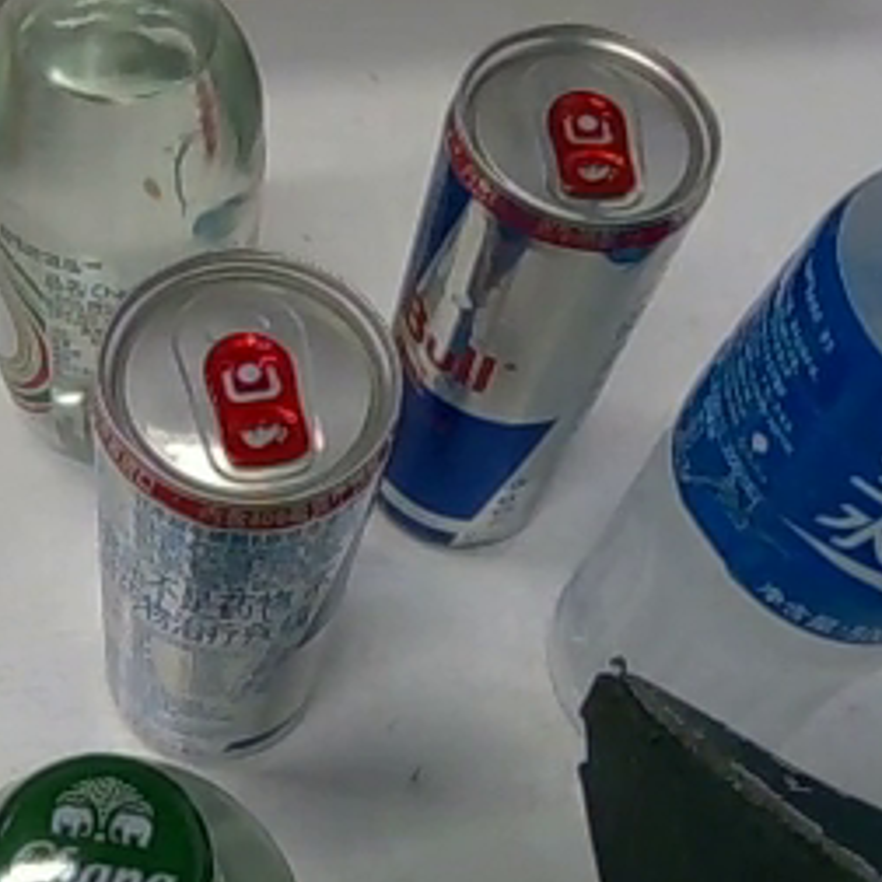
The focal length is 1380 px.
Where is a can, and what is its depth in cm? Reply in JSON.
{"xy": [572, 180], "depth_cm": 25.6}
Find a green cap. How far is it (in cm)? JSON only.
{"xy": [96, 845], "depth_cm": 15.6}
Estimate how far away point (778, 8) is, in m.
0.47
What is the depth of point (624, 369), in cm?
39.9
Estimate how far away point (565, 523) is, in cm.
37.4
